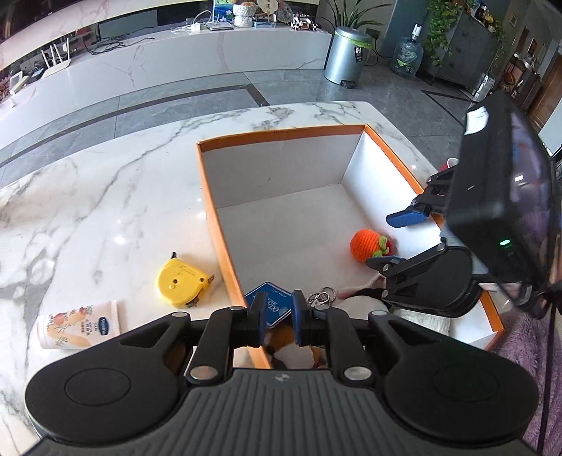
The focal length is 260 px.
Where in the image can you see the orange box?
(225, 259)

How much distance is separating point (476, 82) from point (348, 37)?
2440 mm

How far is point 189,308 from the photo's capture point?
268mm

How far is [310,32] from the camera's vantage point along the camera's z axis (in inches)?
53.57

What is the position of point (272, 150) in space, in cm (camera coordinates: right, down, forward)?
(-1.1, -9.6, 29.0)

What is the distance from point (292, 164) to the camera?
32.3 centimetres

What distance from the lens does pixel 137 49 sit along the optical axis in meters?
1.020

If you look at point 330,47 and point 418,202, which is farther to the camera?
point 330,47

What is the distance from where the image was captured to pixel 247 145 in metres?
0.270

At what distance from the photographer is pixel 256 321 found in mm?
103

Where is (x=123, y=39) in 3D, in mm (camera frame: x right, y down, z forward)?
(-992, -1225, 1067)

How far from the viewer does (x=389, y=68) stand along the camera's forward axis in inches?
80.09

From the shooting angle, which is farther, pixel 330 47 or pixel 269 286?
pixel 330 47

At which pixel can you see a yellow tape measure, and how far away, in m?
(181,282), 0.263 m

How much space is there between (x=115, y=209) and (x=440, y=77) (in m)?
3.027

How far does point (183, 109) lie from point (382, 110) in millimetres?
1180

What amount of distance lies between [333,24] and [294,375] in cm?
214.5

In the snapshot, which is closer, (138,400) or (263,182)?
(138,400)

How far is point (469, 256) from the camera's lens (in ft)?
0.459
